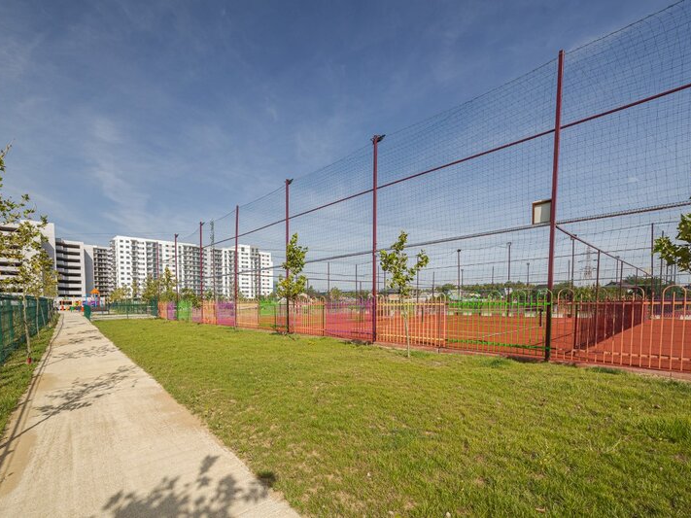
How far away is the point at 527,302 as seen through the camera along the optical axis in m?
7.71

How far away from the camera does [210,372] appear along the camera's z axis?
22.2ft

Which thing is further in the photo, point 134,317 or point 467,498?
point 134,317

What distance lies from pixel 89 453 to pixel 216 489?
1912 millimetres

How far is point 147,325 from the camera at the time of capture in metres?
20.1

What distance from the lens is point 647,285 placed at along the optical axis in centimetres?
1672

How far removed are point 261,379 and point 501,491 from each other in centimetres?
455

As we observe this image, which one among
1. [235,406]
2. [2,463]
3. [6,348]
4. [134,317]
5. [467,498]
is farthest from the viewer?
[134,317]

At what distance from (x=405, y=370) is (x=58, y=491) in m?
5.52

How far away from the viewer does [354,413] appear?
4.37 meters

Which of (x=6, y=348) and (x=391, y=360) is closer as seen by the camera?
(x=391, y=360)

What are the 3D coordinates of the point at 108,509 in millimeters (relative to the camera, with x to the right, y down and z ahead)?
(-1974, 2086, 2557)

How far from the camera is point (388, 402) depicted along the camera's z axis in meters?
4.76

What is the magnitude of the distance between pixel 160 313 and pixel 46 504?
101 feet

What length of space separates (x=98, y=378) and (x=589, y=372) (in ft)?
32.7

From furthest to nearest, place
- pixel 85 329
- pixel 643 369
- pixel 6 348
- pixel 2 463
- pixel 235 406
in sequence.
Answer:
pixel 85 329 → pixel 6 348 → pixel 643 369 → pixel 235 406 → pixel 2 463

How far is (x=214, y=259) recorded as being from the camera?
66.7 ft

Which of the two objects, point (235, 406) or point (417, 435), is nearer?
point (417, 435)

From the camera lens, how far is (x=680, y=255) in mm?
5299

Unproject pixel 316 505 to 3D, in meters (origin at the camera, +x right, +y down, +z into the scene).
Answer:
(-0.24, 1.99, 2.55)

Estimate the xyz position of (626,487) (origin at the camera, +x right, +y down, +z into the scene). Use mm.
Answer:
(2277, 1866, 2697)

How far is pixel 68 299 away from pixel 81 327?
7527cm

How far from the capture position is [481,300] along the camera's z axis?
8.80m
